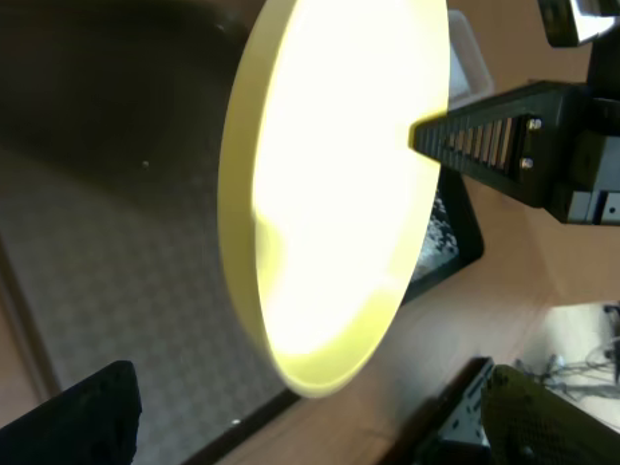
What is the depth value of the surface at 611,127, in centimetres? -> The camera is 20.7 centimetres from the surface at 611,127.
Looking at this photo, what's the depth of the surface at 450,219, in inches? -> That's 26.5 inches.
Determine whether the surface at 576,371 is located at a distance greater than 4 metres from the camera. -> No.
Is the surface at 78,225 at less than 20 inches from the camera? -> Yes.
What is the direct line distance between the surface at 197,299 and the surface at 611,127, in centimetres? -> It comes to 31.8 centimetres.
